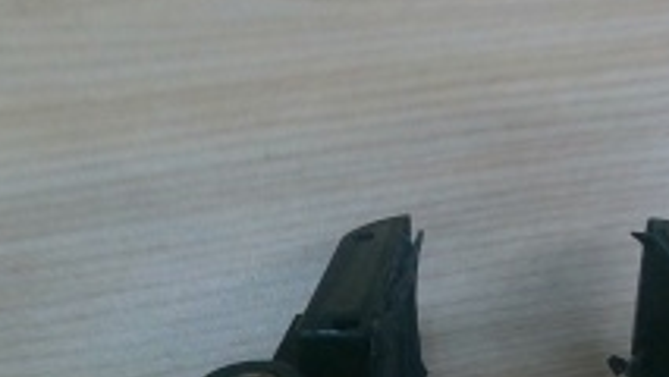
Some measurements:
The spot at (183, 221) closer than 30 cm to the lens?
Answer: Yes
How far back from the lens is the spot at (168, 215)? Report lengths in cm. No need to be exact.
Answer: 13 cm
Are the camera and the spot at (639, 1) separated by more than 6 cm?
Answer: Yes
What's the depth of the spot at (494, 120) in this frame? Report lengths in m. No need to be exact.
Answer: 0.13 m
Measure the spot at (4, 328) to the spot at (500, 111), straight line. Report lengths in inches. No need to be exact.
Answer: 4 in
